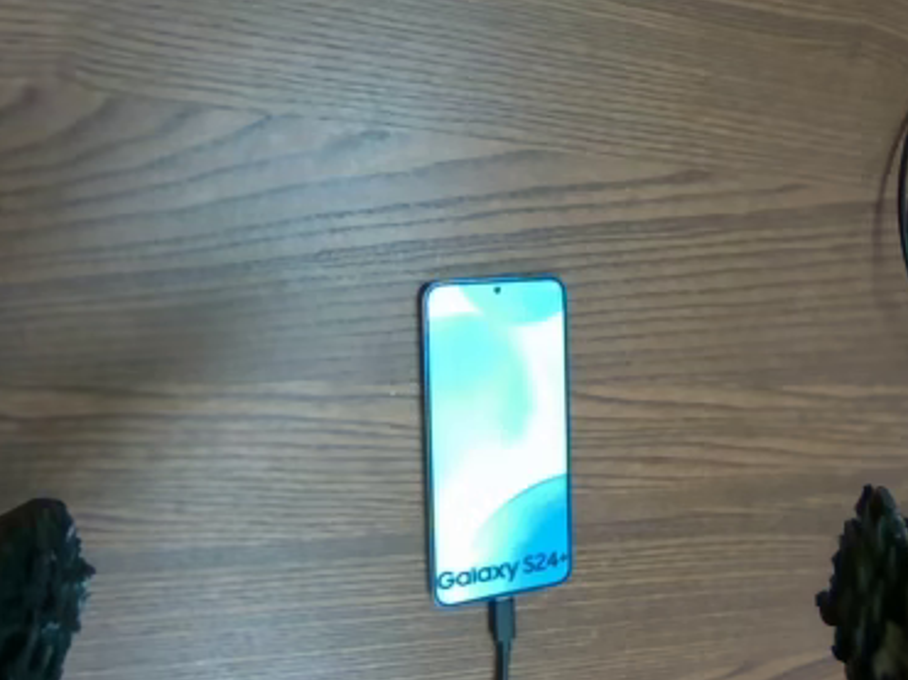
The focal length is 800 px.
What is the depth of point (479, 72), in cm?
39.5
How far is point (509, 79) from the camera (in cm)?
40.1
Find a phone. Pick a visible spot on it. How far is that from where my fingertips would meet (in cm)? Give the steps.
Where the fingertips would meet: at (461, 546), depth ≈ 9.5 cm
Phone: at (494, 320), depth ≈ 39.0 cm
Forward = object depth - fingertip depth = 39.0 - 9.5 = 29.5 cm
Right of the fingertips ≈ 1.3 cm
Down from the fingertips ≈ -0.6 cm
Total distance = √(forward² + right² + down²) = √(29.5² + 1.3² + (-0.6)²) = 29.5 cm
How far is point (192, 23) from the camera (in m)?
0.346
